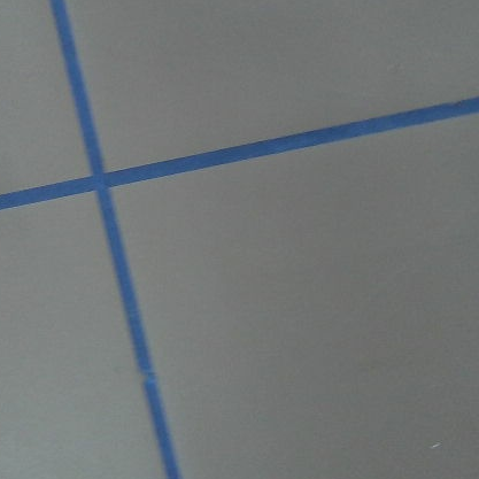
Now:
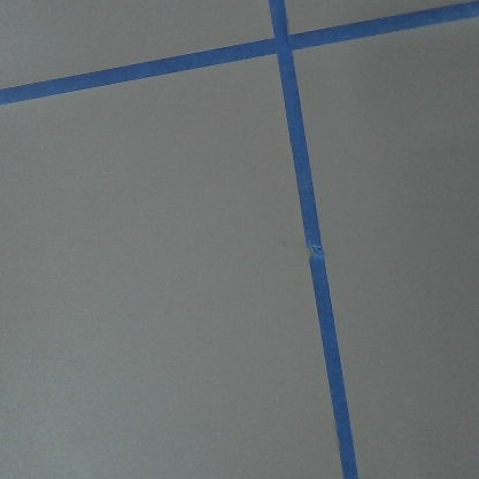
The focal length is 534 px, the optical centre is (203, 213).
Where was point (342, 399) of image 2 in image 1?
out of view
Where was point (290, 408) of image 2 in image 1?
out of view
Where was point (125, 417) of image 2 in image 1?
out of view
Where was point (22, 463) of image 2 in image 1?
out of view
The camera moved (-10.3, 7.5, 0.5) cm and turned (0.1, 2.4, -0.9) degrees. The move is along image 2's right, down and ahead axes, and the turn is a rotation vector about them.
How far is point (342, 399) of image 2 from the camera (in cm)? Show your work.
In image 1: out of view, so can't triangulate
Depth: about 35.9 cm
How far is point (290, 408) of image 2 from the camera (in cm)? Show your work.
In image 1: out of view, so can't triangulate
Depth: about 36.0 cm
